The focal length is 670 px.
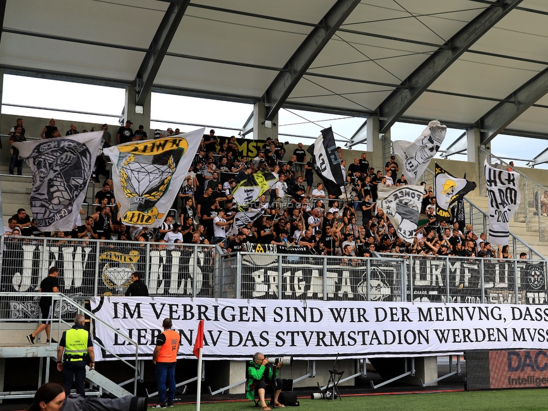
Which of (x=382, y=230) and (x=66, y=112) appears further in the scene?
(x=66, y=112)

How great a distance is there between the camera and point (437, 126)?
2378 cm

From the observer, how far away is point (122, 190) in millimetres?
16339

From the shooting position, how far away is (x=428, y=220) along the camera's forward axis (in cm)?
2316

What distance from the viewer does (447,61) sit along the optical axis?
89.7ft

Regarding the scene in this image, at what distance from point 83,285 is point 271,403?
16.5 feet

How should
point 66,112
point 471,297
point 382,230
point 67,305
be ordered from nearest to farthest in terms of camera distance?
point 67,305
point 471,297
point 382,230
point 66,112

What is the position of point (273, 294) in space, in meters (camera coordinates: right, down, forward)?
(-0.02, 2.22, 16.72)

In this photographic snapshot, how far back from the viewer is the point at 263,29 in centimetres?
2563

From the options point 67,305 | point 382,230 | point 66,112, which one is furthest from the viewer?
point 66,112

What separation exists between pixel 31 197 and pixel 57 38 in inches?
410

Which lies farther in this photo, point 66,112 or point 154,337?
point 66,112

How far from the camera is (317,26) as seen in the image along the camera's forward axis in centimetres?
2531

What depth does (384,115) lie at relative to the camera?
31.7 metres

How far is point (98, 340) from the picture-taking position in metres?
14.5

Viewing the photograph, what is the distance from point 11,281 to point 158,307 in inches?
127

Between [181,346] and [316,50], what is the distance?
47.0 ft

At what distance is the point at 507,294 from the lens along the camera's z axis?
19.5 m

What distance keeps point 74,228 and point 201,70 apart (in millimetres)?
11400

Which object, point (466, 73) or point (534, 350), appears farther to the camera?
point (466, 73)

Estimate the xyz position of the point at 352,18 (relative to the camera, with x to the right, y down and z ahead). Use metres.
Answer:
(2.96, -7.05, 25.27)

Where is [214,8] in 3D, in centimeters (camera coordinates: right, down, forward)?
(-210, -702, 2391)

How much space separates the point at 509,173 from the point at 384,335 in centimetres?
815
